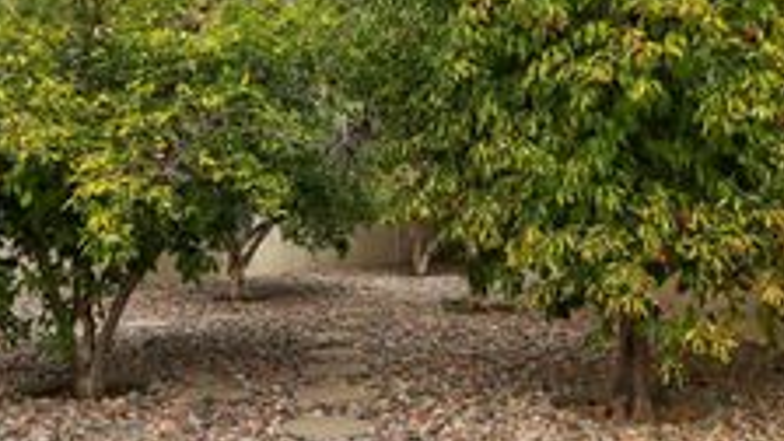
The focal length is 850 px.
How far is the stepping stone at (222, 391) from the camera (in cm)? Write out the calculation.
Edge pixels: (187, 387), (251, 393)
Real size ≈ 36.7 cm
Apparent size = √((251 - 187)² + (393 - 387)²) = 64 px
Distance from the camera = focal length × real size / apparent size = 850 × 36.7 / 64 = 487.4 cm
